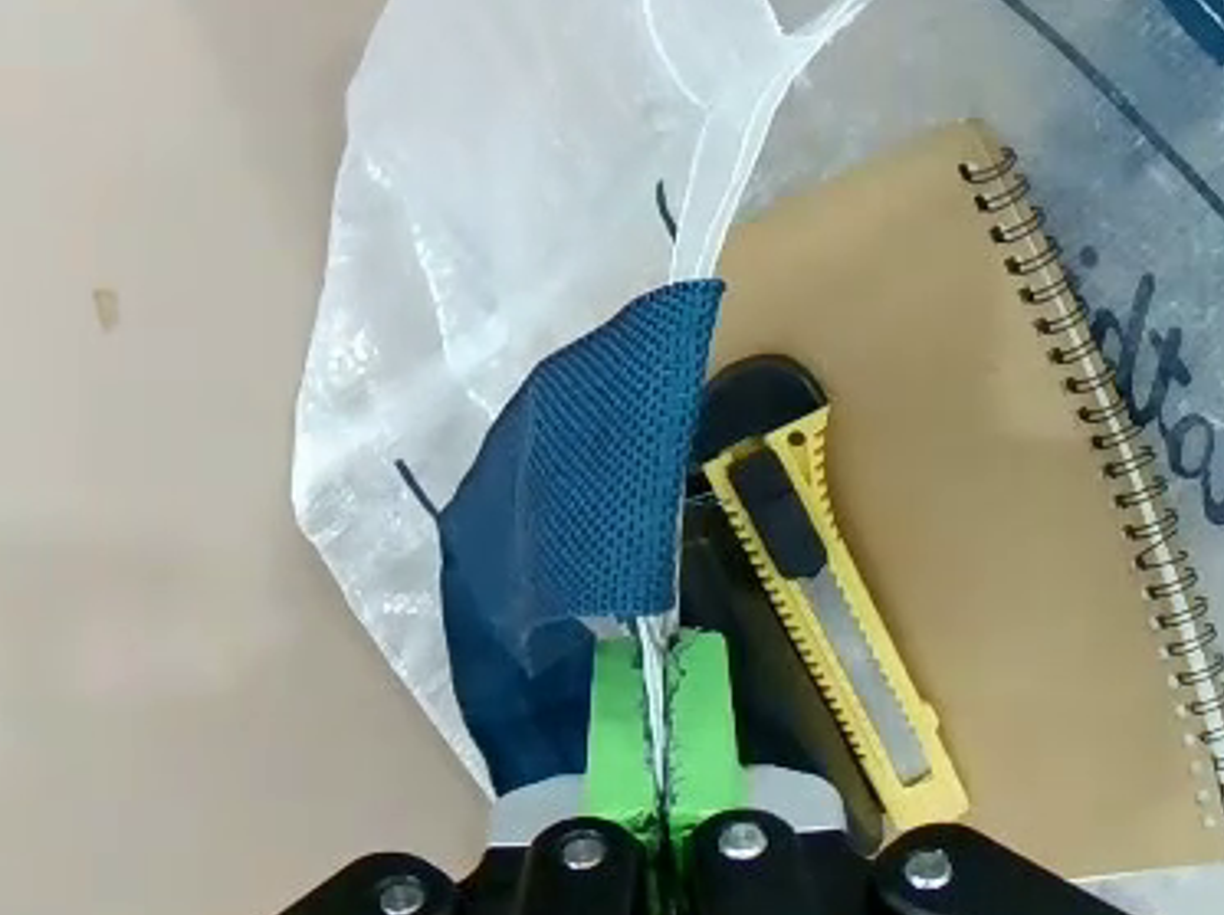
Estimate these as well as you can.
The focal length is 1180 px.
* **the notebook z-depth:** 225 millimetres
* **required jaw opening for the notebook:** 62 millimetres
